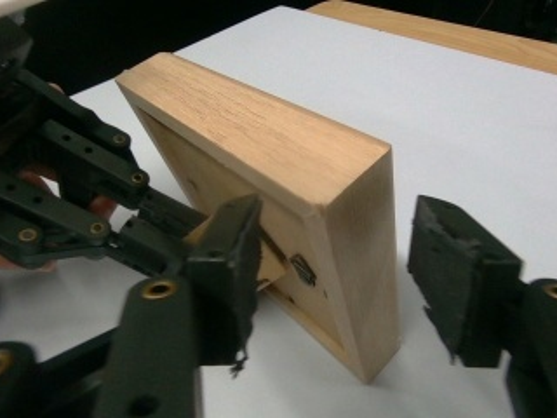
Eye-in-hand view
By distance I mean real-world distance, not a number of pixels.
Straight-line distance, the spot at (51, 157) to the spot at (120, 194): 0.03 m.
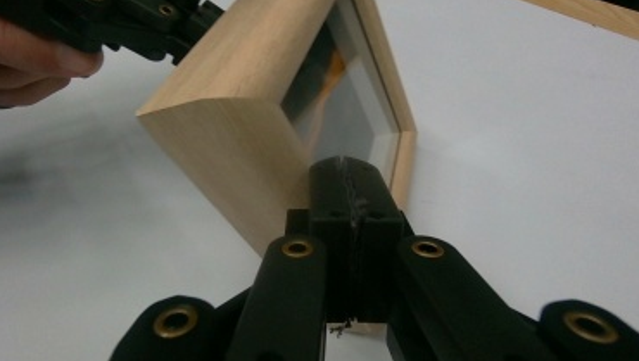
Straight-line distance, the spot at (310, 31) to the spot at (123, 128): 0.19 m.
